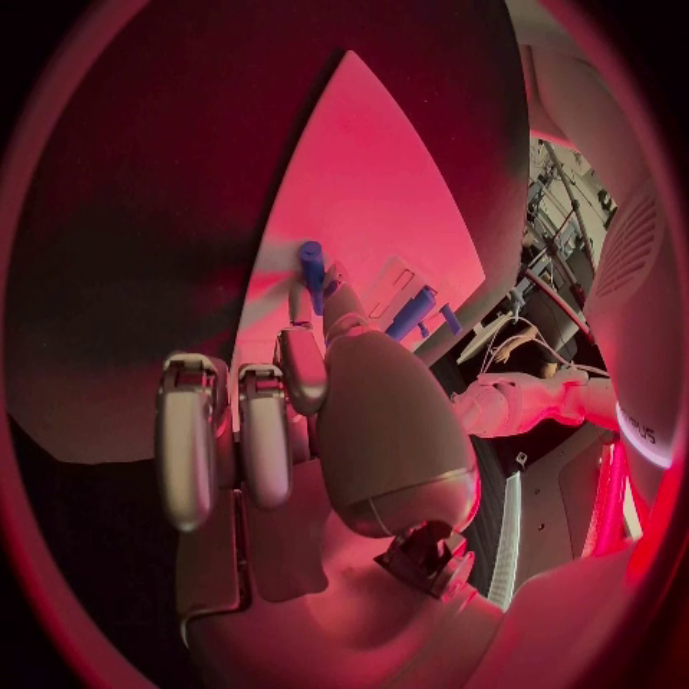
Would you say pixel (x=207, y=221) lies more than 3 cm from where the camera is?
Yes.
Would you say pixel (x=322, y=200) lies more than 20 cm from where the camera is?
No.
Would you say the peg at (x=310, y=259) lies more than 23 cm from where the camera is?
No.
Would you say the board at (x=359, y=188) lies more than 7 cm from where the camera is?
Yes.
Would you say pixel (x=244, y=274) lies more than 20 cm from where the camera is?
No.
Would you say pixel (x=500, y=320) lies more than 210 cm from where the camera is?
No.
